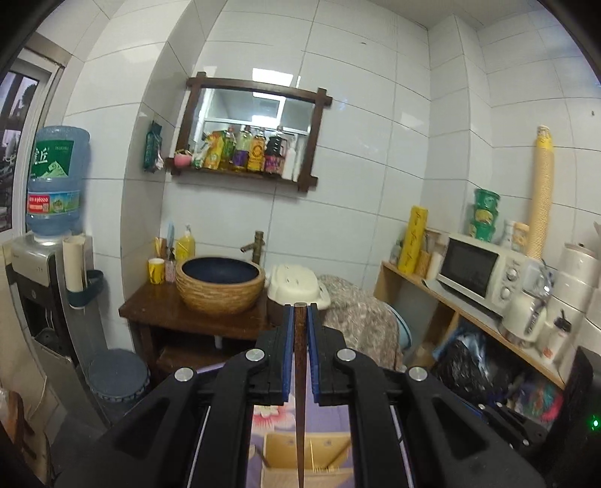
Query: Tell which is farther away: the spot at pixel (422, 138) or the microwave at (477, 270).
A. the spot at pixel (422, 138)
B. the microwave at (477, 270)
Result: A.
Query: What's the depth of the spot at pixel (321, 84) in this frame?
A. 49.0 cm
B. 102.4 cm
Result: B.
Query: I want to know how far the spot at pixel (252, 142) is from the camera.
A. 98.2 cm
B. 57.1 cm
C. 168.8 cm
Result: A.
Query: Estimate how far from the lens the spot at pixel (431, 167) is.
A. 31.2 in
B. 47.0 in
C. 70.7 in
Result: B.
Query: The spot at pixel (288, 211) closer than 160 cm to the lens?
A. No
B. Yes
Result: B.
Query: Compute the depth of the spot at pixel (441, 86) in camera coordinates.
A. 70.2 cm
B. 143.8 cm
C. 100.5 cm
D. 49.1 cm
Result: C.
